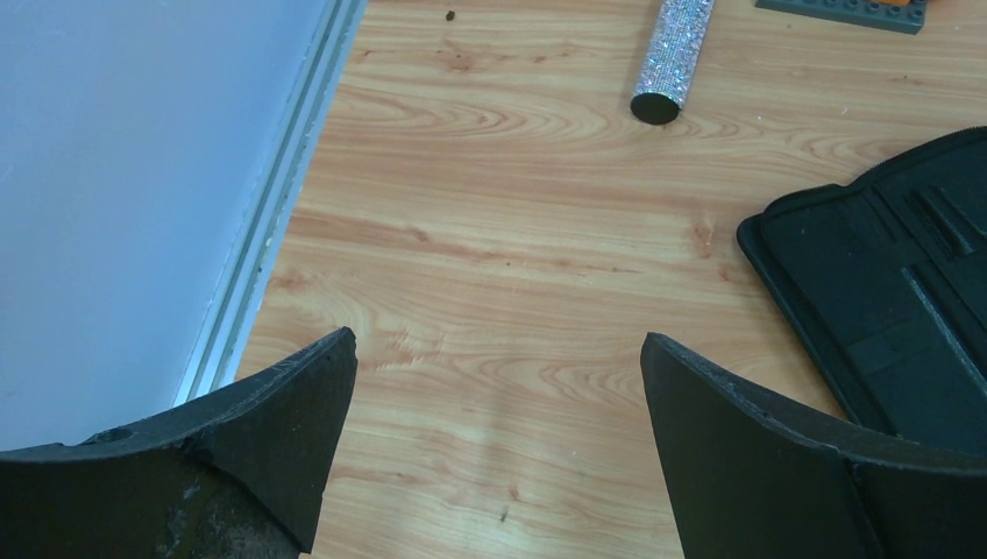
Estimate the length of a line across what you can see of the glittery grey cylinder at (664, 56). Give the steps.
Real span ~ 3.8 cm
Endpoints: (647, 51), (695, 65)
Apparent span = sqrt((695 - 647)**2 + (65 - 51)**2) = 50 px
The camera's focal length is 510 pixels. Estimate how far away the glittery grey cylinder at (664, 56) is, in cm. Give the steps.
Depth = focal length * real span / apparent span = 510 * 3.8 / 50 = 38.8 cm
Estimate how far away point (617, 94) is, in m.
0.416
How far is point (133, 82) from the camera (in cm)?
34.4
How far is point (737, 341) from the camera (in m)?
0.339
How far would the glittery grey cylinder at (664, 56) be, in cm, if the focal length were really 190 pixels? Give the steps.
Depth = focal length * real span / apparent span = 190 * 3.8 / 50 = 14.4 cm
